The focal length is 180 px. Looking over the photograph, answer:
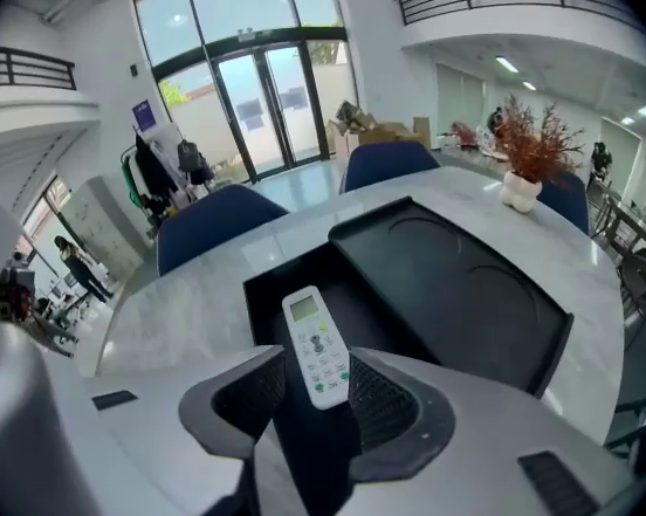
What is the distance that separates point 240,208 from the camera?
45.2 cm

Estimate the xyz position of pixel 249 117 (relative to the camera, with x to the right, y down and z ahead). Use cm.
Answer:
(-121.2, -241.8, 242.7)

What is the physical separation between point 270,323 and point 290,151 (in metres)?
3.596

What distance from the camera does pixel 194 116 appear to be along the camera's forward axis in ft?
6.665

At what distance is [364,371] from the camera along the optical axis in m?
0.085

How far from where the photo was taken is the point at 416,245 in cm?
18.4

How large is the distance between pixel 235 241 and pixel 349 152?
2.955 meters

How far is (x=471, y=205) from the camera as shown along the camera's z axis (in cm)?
34.2

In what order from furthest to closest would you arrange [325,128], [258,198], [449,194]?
[325,128] > [258,198] > [449,194]

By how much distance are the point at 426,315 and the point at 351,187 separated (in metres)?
0.480

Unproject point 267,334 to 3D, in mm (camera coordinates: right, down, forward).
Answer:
(-63, 88, 187)

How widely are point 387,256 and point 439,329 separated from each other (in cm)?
8.6

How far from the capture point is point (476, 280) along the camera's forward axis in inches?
5.47

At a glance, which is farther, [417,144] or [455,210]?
[417,144]

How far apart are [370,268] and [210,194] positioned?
1.556 ft

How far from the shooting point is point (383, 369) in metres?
0.076

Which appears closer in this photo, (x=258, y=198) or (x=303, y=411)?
(x=303, y=411)

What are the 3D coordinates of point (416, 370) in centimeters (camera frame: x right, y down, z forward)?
(4.5, 5.3, 7.1)

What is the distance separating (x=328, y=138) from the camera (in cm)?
309.7

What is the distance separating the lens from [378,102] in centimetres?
264.6

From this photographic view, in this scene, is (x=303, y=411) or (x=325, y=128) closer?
(x=303, y=411)

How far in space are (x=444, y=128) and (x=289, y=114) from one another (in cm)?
359.0

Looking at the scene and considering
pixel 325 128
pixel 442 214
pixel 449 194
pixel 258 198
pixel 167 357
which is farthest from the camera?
pixel 325 128
